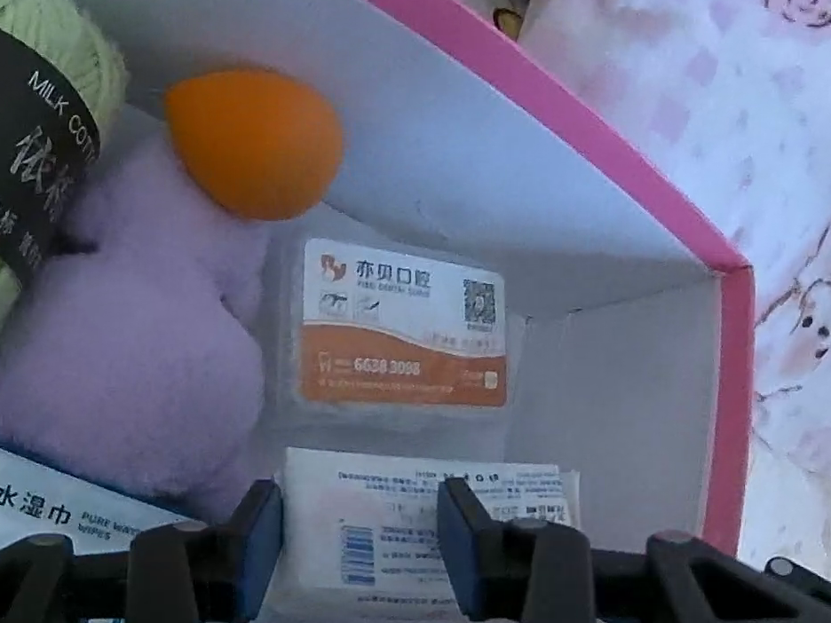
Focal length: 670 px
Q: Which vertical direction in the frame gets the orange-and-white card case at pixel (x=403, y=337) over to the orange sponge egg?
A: up
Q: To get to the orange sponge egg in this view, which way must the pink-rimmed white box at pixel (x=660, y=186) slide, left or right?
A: left
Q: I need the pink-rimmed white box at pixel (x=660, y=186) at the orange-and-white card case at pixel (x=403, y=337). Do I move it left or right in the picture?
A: left
